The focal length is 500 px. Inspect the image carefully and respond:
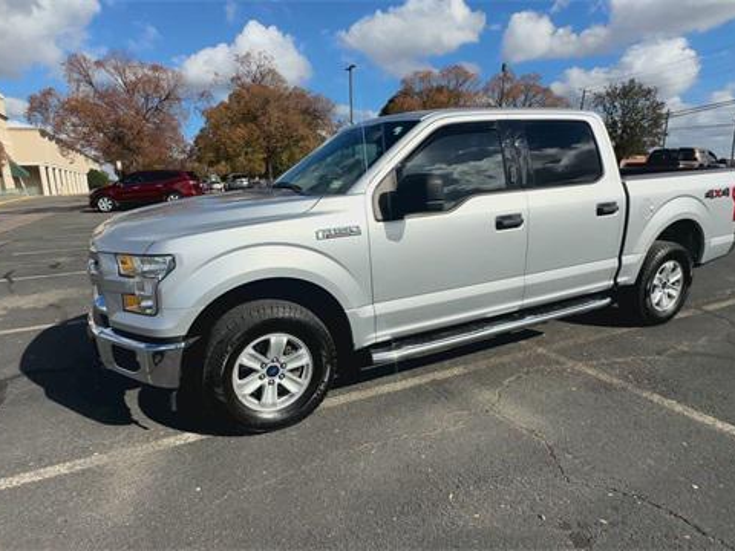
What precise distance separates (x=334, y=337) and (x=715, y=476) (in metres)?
2.29

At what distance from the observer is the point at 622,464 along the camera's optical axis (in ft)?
9.17

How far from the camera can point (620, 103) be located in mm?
56811

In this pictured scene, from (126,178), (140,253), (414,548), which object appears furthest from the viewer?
(126,178)

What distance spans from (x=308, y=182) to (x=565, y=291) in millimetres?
2305

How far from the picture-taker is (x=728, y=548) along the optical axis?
7.26 ft

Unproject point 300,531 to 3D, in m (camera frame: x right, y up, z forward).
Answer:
(-0.31, -1.20, 2.30)

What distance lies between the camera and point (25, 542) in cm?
222

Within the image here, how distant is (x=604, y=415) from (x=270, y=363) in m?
2.20

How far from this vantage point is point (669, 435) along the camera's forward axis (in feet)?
10.1

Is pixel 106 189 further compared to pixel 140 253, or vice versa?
pixel 106 189

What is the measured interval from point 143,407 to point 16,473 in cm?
85

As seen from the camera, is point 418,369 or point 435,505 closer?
point 435,505

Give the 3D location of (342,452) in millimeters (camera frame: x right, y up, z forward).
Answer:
(-153, -1046, 2932)

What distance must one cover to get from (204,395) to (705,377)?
367cm

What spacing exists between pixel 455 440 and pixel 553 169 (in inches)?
90.5

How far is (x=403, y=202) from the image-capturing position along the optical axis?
10.5 ft

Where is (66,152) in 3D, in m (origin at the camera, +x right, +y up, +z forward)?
(-17.74, 7.26, 28.56)

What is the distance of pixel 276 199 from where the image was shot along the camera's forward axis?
330cm

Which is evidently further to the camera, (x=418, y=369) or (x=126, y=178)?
(x=126, y=178)

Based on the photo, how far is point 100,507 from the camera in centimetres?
246

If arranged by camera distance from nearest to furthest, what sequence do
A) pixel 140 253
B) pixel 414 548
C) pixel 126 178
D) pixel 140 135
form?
pixel 414 548
pixel 140 253
pixel 126 178
pixel 140 135

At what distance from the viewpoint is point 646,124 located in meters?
55.8
